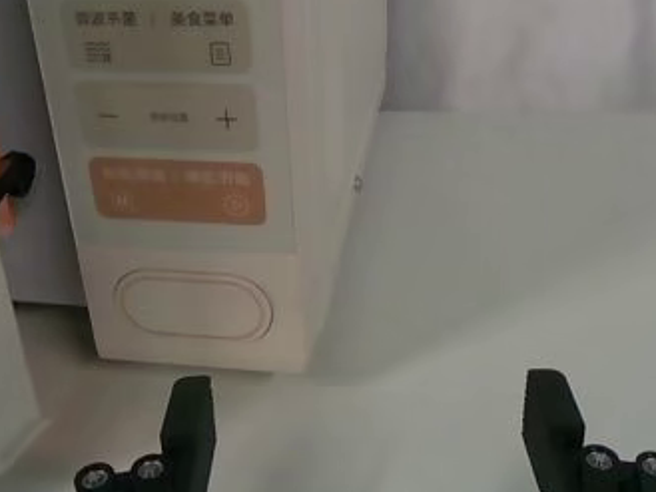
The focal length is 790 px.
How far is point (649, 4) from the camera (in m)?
0.561
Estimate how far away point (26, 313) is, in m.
0.337
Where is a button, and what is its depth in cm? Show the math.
Location: (198, 303)
Endpoints: (118, 300), (269, 308)
Apparent size = √((269 − 118)² + (308 − 300)²) = 151 px
Real size ≈ 5.5 cm
Distance from the camera = focal length × real size / apparent size = 790 × 5.5 / 151 = 28.8 cm
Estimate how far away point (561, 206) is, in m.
0.411
